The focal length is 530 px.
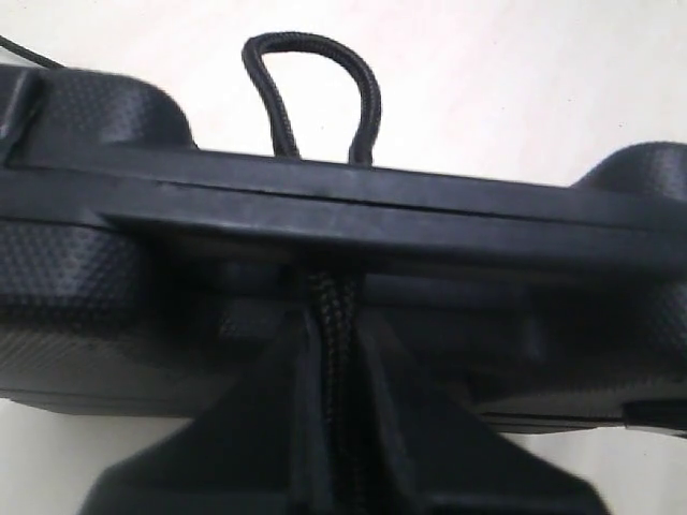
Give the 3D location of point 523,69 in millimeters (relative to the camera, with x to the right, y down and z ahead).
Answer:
(174, -157, 509)

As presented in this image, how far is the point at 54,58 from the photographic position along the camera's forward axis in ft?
1.351

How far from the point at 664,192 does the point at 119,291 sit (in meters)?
0.116

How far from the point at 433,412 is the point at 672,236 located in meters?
0.070

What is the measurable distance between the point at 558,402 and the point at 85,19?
0.458m

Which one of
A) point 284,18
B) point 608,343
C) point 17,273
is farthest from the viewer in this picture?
point 284,18

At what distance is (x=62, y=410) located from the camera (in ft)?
0.812

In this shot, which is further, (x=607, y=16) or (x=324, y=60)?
(x=607, y=16)

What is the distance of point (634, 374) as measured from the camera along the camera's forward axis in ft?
0.387

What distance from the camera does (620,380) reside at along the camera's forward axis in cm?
12.3

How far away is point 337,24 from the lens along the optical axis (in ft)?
1.635

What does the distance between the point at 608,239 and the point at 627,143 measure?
0.426 m

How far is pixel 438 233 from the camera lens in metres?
0.103

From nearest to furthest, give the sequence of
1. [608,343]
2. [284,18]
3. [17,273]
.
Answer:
[17,273] < [608,343] < [284,18]

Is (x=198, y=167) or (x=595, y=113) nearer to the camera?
(x=198, y=167)

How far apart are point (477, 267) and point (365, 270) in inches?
0.91

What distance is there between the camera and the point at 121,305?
0.314 feet

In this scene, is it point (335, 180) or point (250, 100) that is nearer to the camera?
point (335, 180)

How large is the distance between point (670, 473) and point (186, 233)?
0.335 meters

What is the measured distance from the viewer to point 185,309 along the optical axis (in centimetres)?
12.3

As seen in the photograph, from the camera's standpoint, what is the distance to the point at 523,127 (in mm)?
461

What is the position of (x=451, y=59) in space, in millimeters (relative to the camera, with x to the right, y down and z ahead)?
(103, -163, 498)

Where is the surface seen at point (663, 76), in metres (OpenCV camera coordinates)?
(0.330, -0.161, 0.547)
